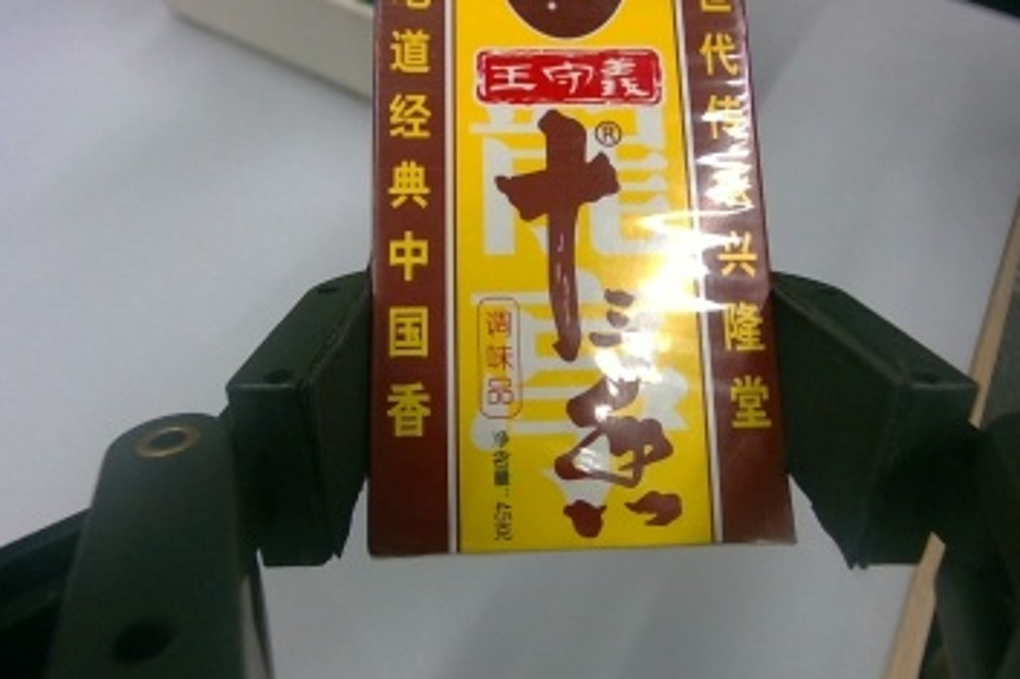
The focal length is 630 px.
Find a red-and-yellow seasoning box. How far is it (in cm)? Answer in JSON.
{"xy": [576, 426], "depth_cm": 8.1}
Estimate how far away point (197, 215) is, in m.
0.233
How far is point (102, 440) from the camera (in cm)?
18.7
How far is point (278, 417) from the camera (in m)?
0.065
